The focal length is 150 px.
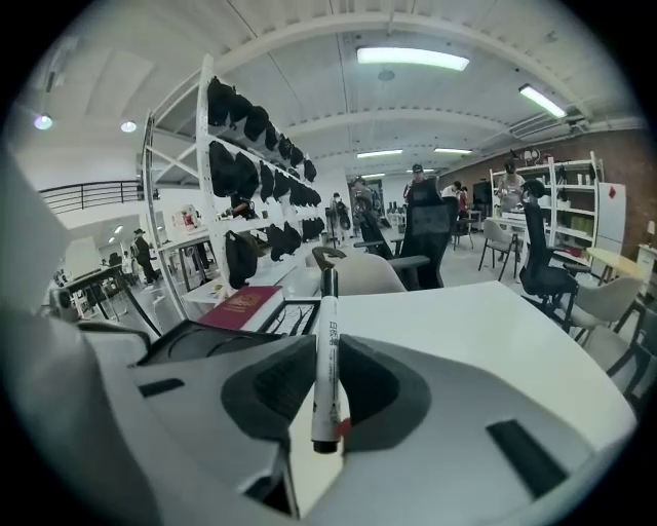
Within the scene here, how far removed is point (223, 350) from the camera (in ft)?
0.585

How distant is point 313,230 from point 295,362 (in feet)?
6.020

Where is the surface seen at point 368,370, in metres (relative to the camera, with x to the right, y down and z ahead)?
(0.023, 0.063, 0.077)

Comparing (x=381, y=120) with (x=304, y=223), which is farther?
(x=381, y=120)

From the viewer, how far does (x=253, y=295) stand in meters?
0.398

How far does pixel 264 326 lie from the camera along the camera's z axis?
12.74 inches

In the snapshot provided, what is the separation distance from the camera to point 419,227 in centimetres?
94.8

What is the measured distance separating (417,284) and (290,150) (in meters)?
1.513

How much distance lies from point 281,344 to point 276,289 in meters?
0.355

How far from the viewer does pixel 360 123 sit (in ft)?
7.684

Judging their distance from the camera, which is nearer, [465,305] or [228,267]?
[465,305]

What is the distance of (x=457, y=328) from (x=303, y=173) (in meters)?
2.126

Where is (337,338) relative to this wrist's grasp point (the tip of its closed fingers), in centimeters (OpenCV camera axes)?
(1.4, 0.6, 0.3)

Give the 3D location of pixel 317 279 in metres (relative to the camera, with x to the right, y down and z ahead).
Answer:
(-0.137, 0.270, 2.107)

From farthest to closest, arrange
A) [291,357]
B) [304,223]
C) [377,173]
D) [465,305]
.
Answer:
[377,173], [304,223], [465,305], [291,357]

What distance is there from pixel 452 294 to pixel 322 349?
0.388m

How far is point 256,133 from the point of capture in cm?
77.8

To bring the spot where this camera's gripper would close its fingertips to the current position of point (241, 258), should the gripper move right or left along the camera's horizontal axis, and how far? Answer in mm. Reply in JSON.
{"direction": "left", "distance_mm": 364}

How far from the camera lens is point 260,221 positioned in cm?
88.0

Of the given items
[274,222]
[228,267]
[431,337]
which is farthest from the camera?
[274,222]

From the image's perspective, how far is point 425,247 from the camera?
88.1 cm

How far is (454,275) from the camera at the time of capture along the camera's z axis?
6.011ft

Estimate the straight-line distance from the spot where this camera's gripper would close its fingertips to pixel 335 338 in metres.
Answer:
0.014

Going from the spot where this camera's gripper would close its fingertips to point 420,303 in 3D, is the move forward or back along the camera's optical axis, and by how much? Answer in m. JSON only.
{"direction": "forward", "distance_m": 0.219}

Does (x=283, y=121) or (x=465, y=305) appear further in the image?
(x=283, y=121)

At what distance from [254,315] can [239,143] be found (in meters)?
1.109

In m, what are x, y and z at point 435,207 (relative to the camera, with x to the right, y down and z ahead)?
(0.637, -0.314, 0.780)
